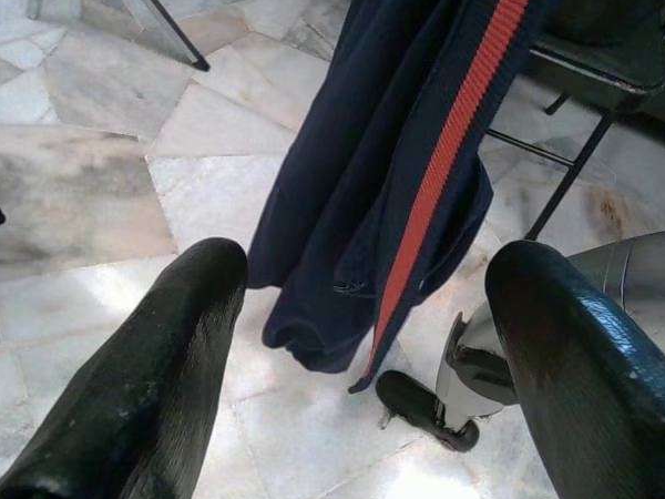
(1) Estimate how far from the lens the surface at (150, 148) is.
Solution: It's roughly 914 millimeters from the lens.
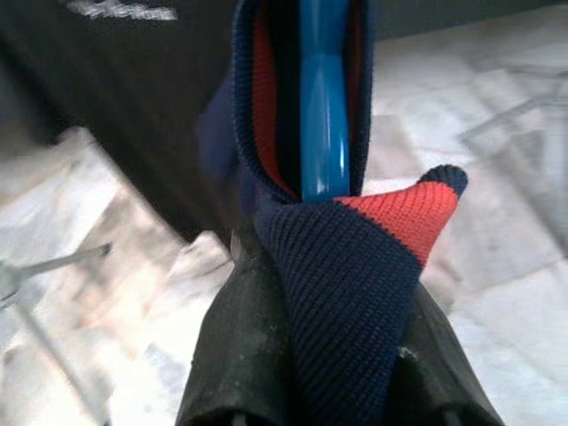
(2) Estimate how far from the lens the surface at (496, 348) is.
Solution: It's roughly 700 millimeters from the lens.
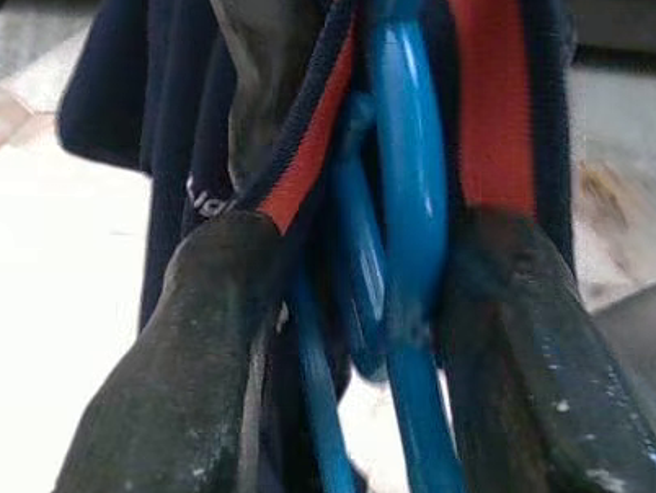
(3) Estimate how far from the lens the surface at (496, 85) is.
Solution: It's roughly 94 millimeters from the lens.
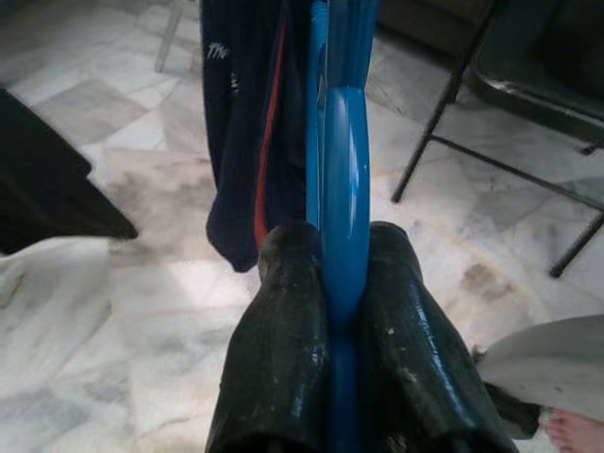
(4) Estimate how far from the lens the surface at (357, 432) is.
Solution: It's roughly 64 millimeters from the lens.
